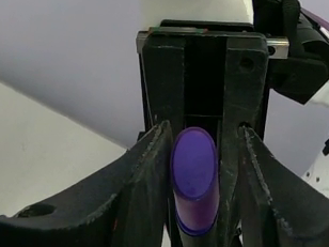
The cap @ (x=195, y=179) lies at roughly 0.13 m from the camera.
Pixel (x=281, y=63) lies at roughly 0.30 m from the camera.
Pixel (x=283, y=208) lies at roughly 0.08 m from the camera.
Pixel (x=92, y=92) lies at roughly 0.88 m from the camera.
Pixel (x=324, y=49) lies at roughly 0.32 m from the camera.
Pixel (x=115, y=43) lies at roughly 0.81 m from the camera.
